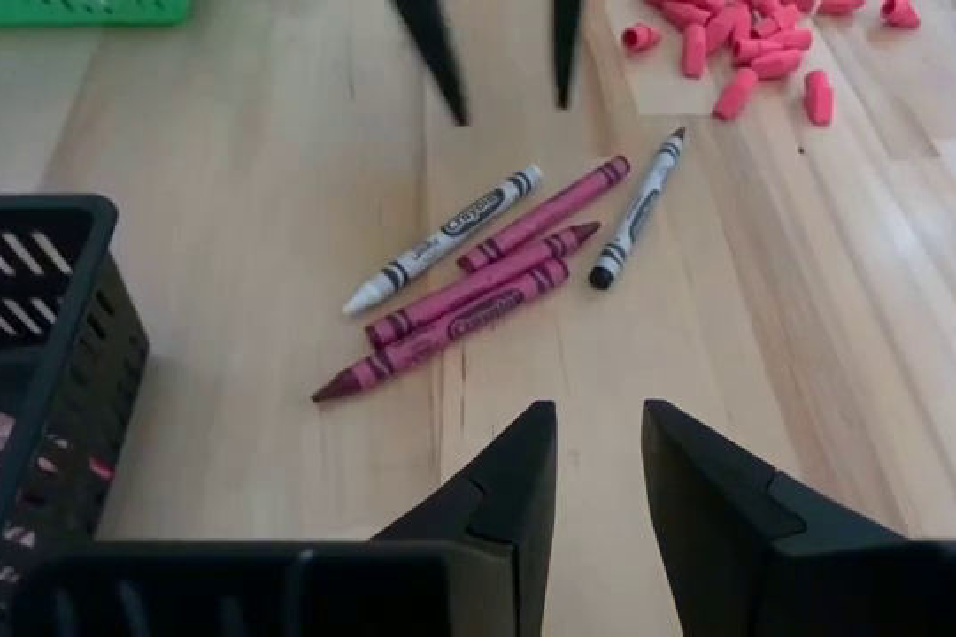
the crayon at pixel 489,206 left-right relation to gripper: left
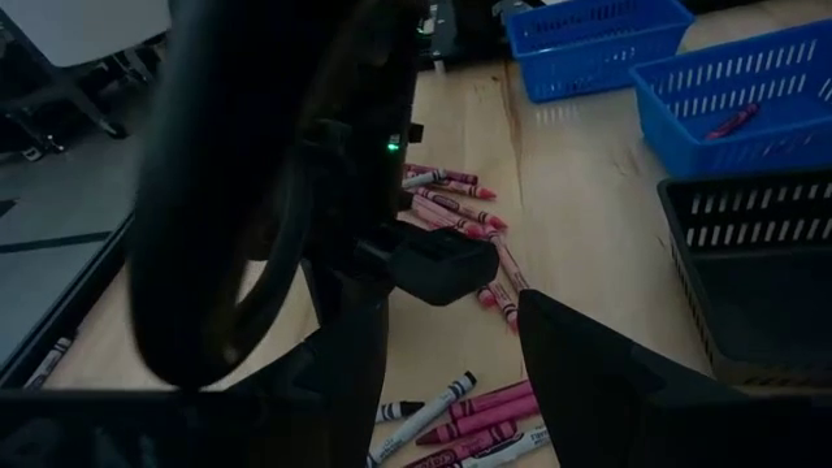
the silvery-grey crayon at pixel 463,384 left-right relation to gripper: right
